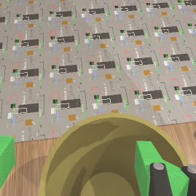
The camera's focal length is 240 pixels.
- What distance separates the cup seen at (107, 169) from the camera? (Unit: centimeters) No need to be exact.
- Looks like 23 cm.
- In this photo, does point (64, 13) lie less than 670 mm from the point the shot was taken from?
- no
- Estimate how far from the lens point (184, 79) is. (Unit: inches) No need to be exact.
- Approximately 44 in.
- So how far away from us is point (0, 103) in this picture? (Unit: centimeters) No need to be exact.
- 104 cm, roughly.
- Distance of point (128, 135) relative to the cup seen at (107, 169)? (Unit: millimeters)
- It's about 78 mm.
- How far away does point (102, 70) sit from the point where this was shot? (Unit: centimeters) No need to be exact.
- About 112 cm.
